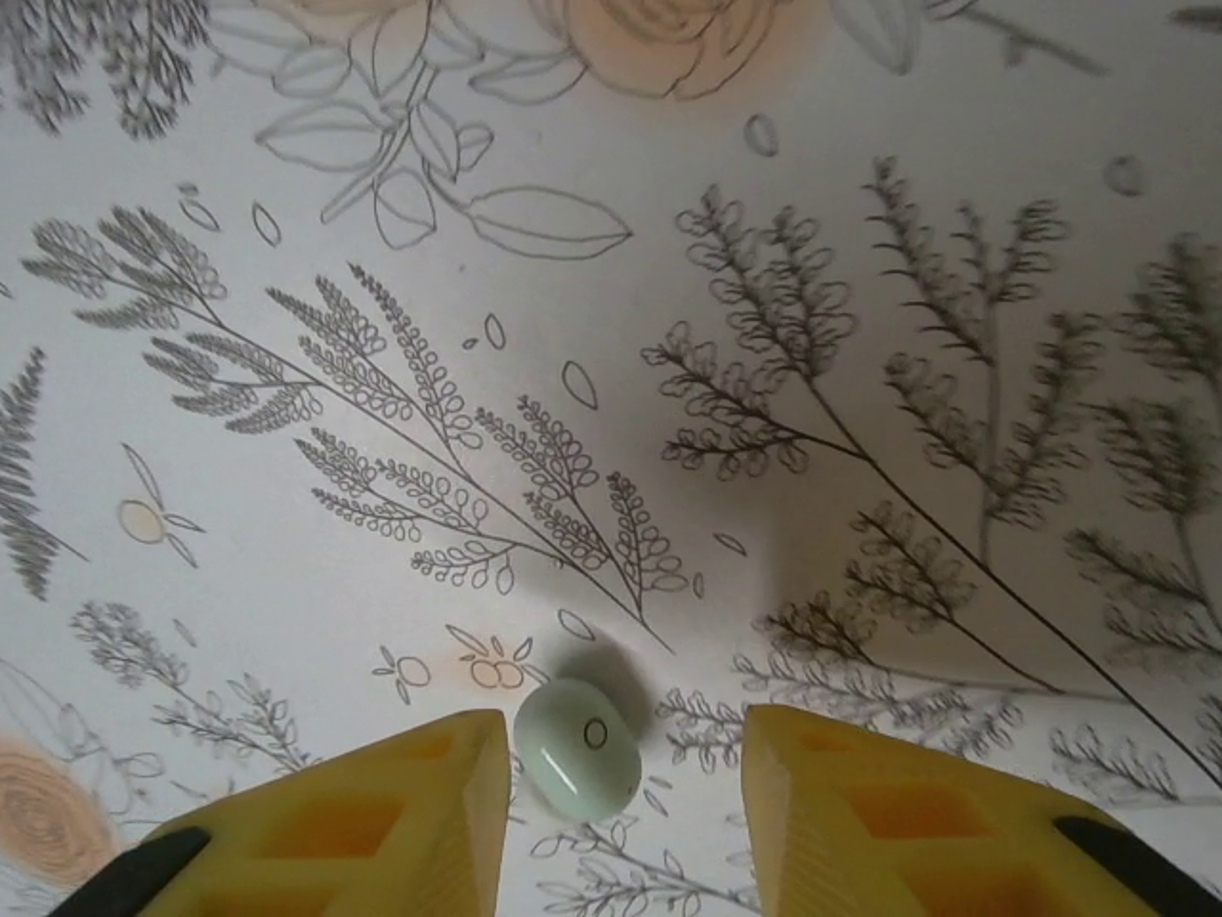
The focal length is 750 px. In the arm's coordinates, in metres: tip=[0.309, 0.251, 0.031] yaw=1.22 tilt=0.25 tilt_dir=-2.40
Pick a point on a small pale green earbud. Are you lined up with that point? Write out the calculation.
Small pale green earbud: pixel (579, 753)
Going straight down, the gripper lands at: (651, 659)
Offset right in the picture ≈ -0.009 m
Offset up in the picture ≈ -0.008 m
Picture right, in the arm's axes = (cos(yaw), sin(yaw)) = (cos(1.22), sin(1.22)) = (0.344, 0.939)
Picture up, in the arm's axes = (-sin(yaw), cos(yaw)) = (-0.939, 0.344)
Move = offset right × picture right + offset up × picture up = -0.009 × (0.344, 0.939) + (-0.008) × (-0.939, 0.344) = (0.004, -0.011) m
Target = tip + move = (0.309, 0.251) + (0.004, -0.011) = (0.313, 0.240) m
Length of the move = √(0.004² + (-0.011)²) = 0.012 m
Lined up (within 0.02 m)? 0.012 < 0.02, so yes
